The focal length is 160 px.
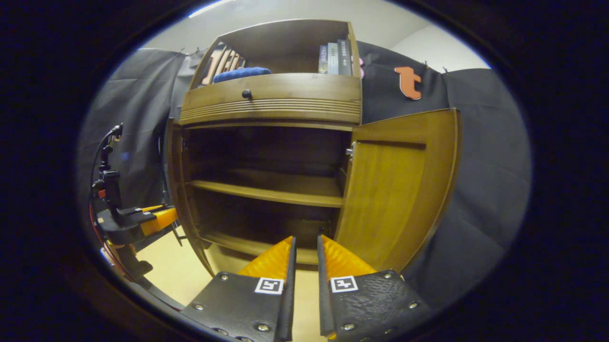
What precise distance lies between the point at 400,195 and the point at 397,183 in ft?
0.053

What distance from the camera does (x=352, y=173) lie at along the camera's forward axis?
1.056 ft

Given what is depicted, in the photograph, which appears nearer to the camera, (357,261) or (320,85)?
(357,261)

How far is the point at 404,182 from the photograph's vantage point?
129 millimetres

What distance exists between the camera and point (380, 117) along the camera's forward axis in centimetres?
66.3

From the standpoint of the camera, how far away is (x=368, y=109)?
66.8 centimetres

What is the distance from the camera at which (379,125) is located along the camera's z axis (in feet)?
0.604

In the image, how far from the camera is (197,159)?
450 mm

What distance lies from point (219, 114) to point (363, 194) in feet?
1.339

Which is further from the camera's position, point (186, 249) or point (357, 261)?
point (186, 249)

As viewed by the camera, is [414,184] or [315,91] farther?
[315,91]

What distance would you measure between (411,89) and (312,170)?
79.5cm

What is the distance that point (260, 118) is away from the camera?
1.096ft

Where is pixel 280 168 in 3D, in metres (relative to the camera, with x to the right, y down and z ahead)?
(-0.114, -0.033, 0.691)

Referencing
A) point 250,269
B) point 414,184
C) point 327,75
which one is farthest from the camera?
point 327,75

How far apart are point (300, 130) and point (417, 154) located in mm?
589

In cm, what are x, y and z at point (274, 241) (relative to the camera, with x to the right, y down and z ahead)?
(-12.9, 31.3, 57.0)

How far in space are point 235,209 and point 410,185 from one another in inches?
31.23

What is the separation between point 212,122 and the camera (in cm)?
34.5

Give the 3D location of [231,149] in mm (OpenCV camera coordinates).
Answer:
(-368, -144, 693)

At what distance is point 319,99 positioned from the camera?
308mm

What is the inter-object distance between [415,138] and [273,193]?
0.391 m

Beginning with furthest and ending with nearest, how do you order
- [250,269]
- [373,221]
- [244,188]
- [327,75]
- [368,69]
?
1. [368,69]
2. [244,188]
3. [327,75]
4. [373,221]
5. [250,269]
